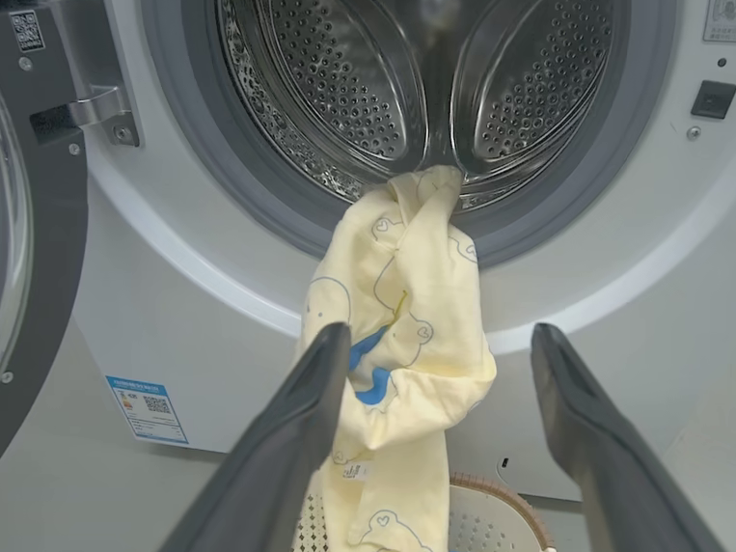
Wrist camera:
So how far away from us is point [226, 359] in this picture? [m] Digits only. 0.469
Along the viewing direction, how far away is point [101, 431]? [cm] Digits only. 62.5
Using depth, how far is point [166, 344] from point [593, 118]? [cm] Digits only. 41.5
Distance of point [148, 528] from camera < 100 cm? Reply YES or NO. YES
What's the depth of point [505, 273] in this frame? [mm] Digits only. 375
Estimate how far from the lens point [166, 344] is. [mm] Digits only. 471
